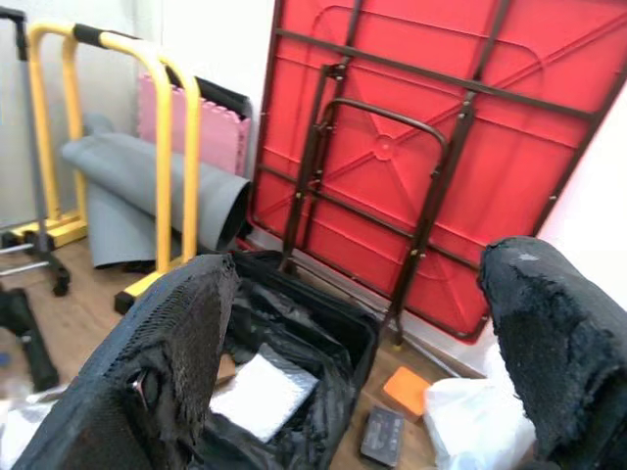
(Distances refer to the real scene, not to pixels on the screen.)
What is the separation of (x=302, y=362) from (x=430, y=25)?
2.763ft

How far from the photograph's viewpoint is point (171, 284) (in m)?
0.077

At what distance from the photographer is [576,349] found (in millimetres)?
66

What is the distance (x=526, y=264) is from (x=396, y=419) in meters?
1.090

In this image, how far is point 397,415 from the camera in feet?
3.436

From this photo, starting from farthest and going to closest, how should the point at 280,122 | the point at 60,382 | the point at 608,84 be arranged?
1. the point at 280,122
2. the point at 60,382
3. the point at 608,84

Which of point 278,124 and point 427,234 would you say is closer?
point 427,234

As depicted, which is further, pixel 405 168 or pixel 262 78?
pixel 262 78

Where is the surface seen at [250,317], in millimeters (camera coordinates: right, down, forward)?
(-163, 226, 1022)

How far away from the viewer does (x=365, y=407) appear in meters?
1.087

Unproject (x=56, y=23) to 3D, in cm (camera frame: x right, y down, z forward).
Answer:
(-71.1, -57.0, 109.5)

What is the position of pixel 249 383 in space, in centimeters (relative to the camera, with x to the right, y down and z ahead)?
(-14.9, 35.5, 91.7)

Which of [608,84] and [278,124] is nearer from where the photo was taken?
[608,84]

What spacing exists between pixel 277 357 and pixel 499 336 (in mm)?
917

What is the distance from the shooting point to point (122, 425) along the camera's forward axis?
0.060 meters

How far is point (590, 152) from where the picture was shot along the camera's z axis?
2.893 feet

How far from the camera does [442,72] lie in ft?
3.081

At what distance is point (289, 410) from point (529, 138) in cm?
81.3

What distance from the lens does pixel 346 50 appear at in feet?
3.423

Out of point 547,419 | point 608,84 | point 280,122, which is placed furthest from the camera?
point 280,122

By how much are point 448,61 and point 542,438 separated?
39.15 inches

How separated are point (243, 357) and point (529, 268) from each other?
992 mm

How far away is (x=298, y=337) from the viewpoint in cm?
95.9
